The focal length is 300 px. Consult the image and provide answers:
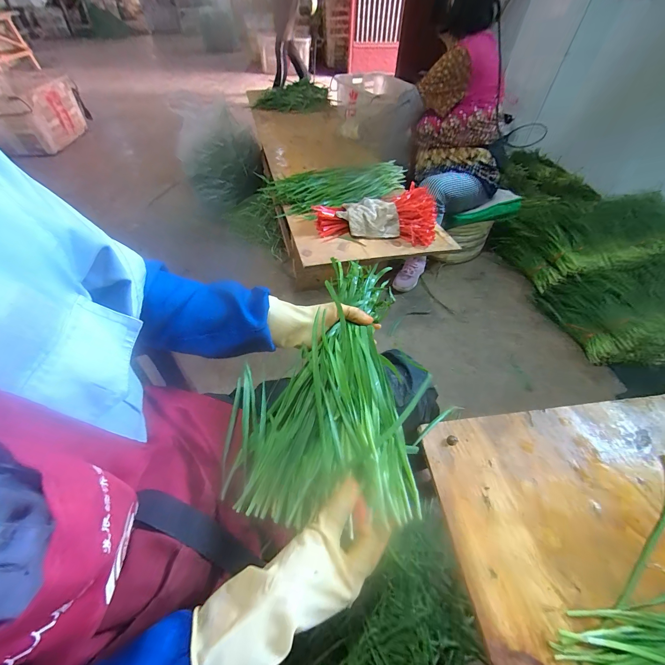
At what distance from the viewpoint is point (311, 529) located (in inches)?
10.62

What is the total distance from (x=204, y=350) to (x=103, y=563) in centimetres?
25.6

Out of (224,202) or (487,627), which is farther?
(224,202)

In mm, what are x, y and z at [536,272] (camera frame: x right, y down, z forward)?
(920, -269, 1350)

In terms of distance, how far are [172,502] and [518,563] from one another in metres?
0.389

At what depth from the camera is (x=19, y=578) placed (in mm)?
160

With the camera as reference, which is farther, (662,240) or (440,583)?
(662,240)

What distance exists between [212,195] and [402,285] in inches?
45.63

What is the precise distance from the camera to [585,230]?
4.684 ft

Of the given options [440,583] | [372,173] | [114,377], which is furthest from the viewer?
[372,173]

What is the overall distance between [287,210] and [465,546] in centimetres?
93.1

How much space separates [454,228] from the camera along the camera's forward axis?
4.274 ft

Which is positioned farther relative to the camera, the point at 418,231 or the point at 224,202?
the point at 224,202

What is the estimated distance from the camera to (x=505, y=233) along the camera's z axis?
4.714 ft

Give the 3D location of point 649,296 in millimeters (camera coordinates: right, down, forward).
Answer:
(1123, -127, 1063)

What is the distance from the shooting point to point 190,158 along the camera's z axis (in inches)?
62.02

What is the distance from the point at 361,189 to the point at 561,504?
95.3cm

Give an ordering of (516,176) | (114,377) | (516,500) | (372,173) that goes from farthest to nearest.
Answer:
(516,176), (372,173), (516,500), (114,377)

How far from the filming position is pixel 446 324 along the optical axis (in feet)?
4.018

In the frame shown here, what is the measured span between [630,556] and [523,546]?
11.9 cm

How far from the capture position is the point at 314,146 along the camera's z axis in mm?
1195

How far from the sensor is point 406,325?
1.225m

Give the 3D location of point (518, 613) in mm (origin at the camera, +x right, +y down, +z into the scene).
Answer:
(191, 289, 308)
